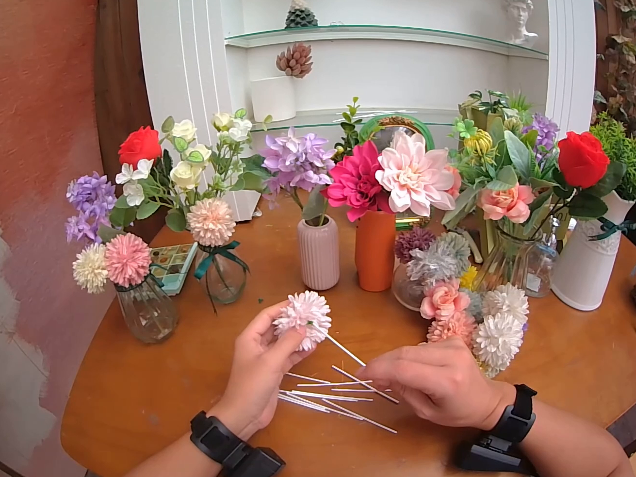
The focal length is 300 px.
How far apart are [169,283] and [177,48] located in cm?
45.5

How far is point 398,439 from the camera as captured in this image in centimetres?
26.5

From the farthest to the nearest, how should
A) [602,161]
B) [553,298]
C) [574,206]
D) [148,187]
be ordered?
[553,298] > [148,187] > [574,206] > [602,161]

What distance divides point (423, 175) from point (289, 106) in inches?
17.39

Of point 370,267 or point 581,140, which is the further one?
point 370,267

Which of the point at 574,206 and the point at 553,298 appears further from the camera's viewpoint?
the point at 553,298

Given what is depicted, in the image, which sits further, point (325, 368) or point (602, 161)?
point (325, 368)

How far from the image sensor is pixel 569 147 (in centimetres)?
20.1

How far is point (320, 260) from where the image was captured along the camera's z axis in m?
0.444

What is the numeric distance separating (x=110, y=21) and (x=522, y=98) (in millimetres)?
1118

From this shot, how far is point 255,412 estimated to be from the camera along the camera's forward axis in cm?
24.6

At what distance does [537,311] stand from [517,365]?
0.427 ft

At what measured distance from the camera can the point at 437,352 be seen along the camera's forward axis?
8.52 inches

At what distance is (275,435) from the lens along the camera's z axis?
281 millimetres

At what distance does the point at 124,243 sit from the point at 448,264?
1.326 ft

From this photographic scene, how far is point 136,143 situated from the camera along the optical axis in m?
0.315

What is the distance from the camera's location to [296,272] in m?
0.529

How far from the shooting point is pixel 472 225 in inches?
23.29

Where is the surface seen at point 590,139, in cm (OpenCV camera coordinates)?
(26.5, -9.6, 18.5)

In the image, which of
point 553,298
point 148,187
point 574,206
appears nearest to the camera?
point 574,206

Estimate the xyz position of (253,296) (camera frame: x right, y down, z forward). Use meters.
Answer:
(-0.107, 0.096, 0.481)

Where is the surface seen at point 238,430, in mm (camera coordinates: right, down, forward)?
(-76, 184, 235)

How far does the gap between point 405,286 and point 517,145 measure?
0.868ft
